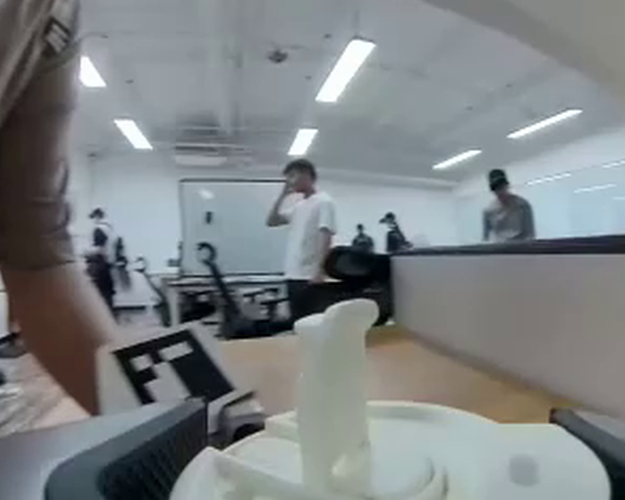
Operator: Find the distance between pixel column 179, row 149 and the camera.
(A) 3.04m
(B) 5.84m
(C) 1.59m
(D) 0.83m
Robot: (B) 5.84m
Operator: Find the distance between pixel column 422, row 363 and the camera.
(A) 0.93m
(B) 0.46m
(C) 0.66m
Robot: (C) 0.66m
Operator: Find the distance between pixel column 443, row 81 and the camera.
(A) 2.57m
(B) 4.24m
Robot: (B) 4.24m
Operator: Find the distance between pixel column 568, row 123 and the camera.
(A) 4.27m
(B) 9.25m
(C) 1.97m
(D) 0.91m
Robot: (A) 4.27m
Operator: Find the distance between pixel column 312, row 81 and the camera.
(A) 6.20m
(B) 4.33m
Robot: (B) 4.33m
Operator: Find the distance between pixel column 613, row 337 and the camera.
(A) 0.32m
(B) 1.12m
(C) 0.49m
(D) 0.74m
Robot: (A) 0.32m
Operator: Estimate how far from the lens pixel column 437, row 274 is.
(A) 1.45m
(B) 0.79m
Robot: (B) 0.79m
